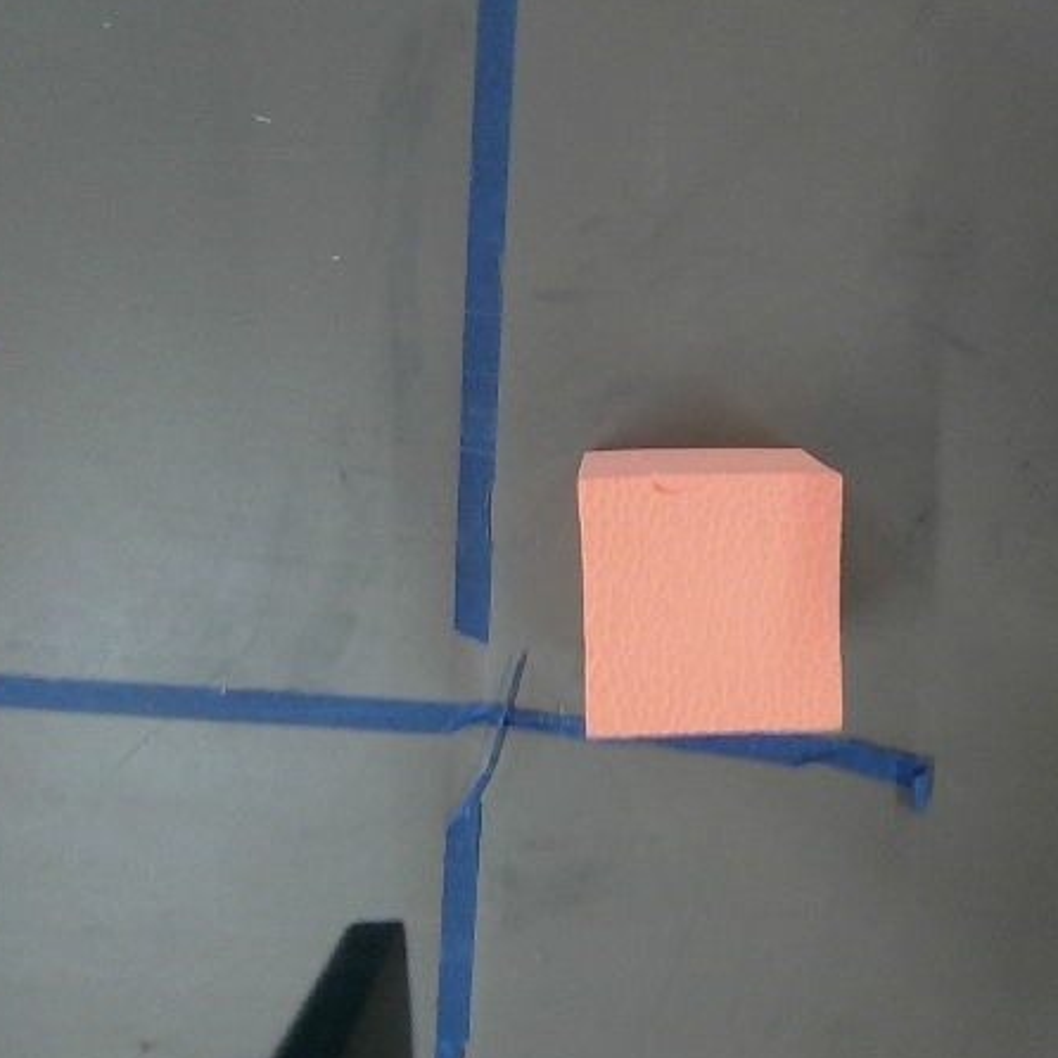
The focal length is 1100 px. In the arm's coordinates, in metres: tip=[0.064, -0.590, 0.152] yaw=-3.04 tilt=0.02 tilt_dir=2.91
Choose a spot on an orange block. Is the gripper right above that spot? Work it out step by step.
Orange block: at (710, 546)
Spot straight below the gripper: (690, 688)
Gap right in the picture ≈ 0.003 m
Gap up in the picture ≈ 0.047 m
Picture right, in the arm's axes = (cos(yaw), sin(yaw)) = (cos(-3.04), sin(-3.04)) = (-0.995, -0.101)
Picture up, in the arm's axes = (-sin(yaw), cos(yaw)) = (0.101, -0.995)
Move = gap right × picture right + gap up × picture up = 0.003 × (-0.995, -0.101) + 0.047 × (0.101, -0.995) = (0.002, -0.047) m
Target = tip + move = (0.064, -0.590) + (0.002, -0.047) = (0.066, -0.637) m
Length of the move = √(0.002² + (-0.047)²) = 0.047 m
Lined up (within 0.02 m)? 0.047 ≥ 0.02, so no
